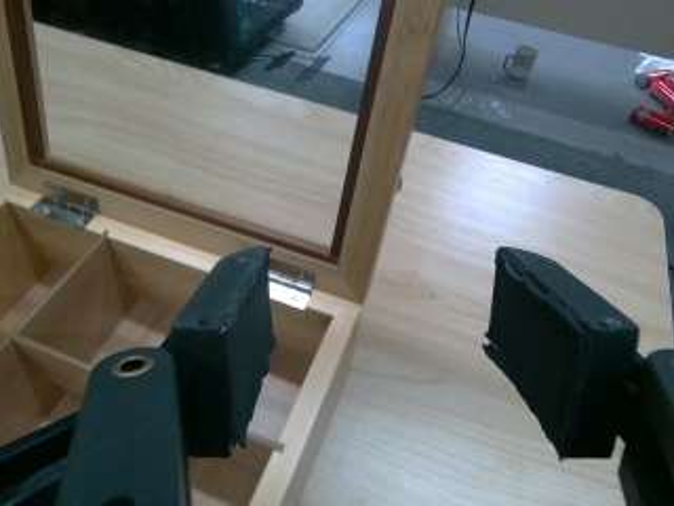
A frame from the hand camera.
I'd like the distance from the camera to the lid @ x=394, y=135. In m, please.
0.196 m.
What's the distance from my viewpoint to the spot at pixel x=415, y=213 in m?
The depth is 0.384 m.
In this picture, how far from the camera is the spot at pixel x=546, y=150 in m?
Depth: 1.527 m.
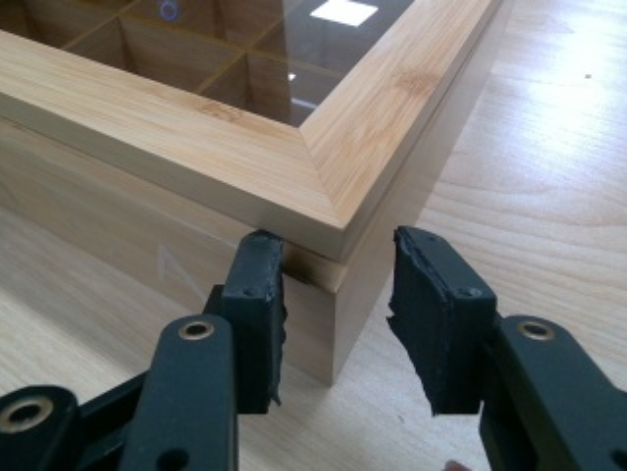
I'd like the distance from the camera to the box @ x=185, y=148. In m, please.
0.093 m.
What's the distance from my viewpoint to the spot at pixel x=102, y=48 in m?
The depth is 0.184 m.
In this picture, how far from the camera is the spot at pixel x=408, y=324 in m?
Depth: 0.088 m.
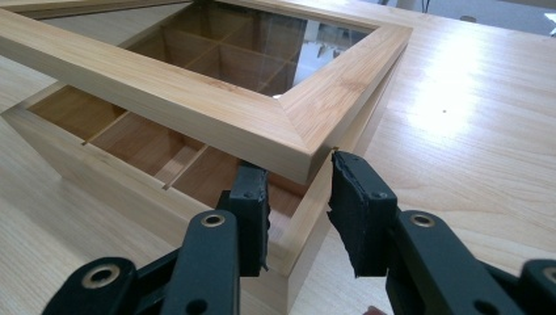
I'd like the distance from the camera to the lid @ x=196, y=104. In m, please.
0.094 m.
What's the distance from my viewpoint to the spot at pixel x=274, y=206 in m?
The depth is 0.225 m.
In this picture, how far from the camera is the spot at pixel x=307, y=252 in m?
Depth: 0.142 m.
